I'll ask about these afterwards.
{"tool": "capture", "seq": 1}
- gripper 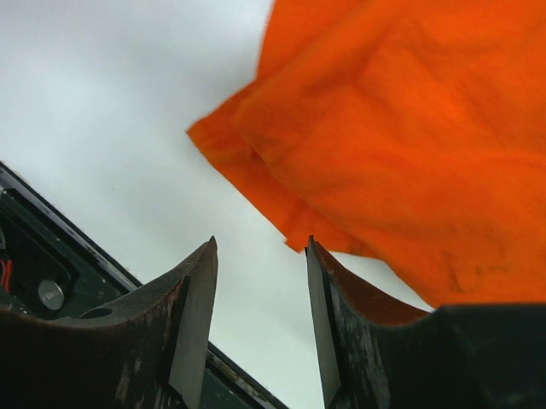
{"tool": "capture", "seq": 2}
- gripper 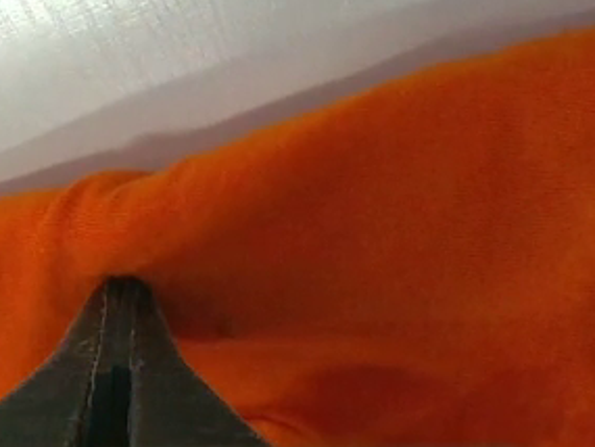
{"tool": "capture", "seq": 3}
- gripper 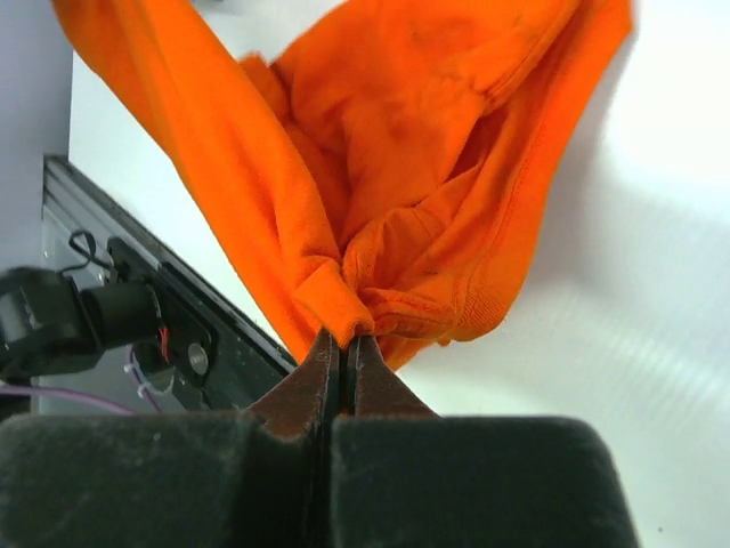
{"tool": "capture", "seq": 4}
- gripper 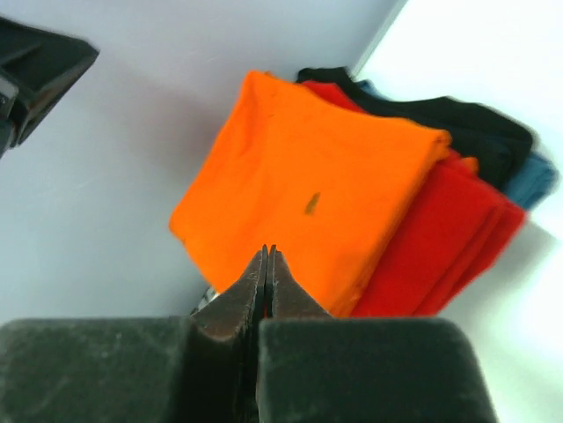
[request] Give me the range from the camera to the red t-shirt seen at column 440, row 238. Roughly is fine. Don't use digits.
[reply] Two hundred eleven millimetres
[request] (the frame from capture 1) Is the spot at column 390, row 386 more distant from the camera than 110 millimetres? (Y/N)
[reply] N
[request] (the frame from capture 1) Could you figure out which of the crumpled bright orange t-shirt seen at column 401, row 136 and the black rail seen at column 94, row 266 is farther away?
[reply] The black rail
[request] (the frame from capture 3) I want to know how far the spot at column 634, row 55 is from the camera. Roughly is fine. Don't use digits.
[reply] One hundred ninety-three millimetres
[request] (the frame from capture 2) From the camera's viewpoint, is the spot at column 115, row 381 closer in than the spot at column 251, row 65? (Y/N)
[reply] Y
